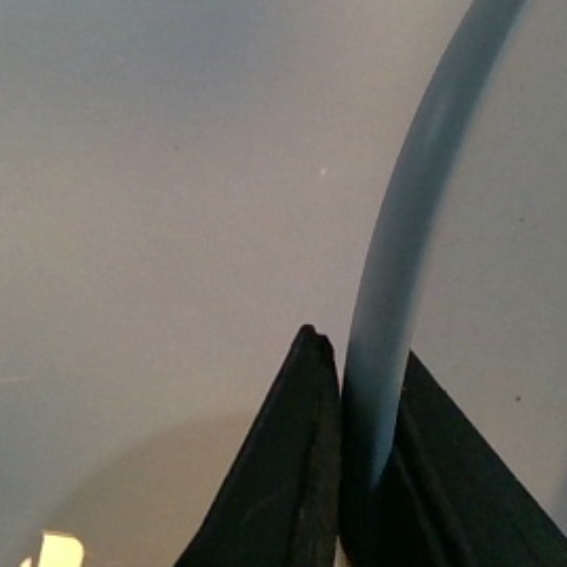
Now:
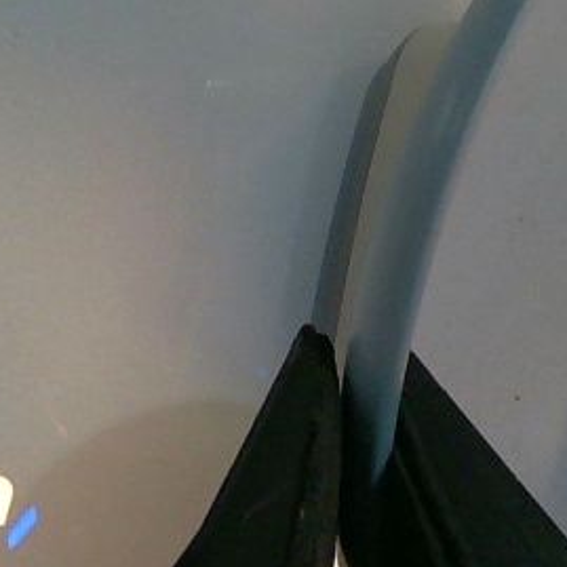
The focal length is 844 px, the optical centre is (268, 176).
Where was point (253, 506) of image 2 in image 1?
on the gripper
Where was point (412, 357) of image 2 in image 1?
on the gripper
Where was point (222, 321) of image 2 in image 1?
hidden
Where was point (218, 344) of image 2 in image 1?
hidden
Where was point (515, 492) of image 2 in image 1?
on the gripper
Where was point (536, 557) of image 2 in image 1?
on the gripper
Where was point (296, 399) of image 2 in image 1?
on the gripper
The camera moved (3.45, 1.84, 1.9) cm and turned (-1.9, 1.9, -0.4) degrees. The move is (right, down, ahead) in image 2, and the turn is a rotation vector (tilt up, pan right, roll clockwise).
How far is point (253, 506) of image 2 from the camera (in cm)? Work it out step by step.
Match in image 1: it moves with the camera, so can't triangulate
Depth ≈ 7.0 cm
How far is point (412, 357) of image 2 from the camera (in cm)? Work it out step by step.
Match in image 1: it moves with the camera, so can't triangulate
Depth ≈ 8.8 cm
